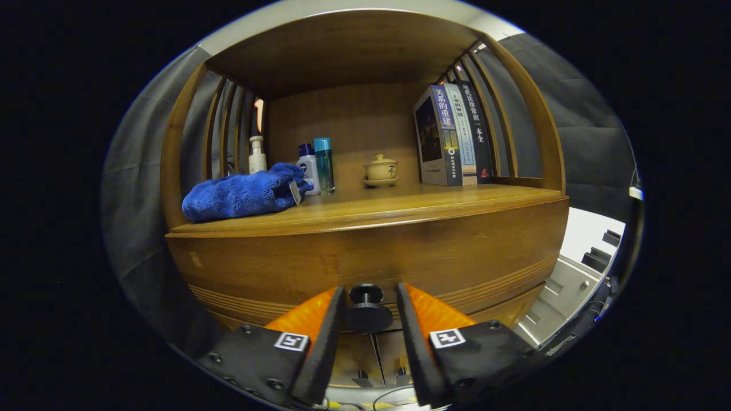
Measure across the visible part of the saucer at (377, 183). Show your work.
Real span ≈ 8.3 cm
Edge pixels: (365, 183), (398, 180)
Span in pixels = √((398 - 365)² + (183 - 180)²) = 33 px
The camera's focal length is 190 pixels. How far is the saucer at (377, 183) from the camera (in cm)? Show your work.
Depth = focal length × real span / span in pixels = 190 × 8.3 / 33 = 47.8 cm
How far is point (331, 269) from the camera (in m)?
0.146
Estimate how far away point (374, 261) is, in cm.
14.6
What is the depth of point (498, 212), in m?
0.146
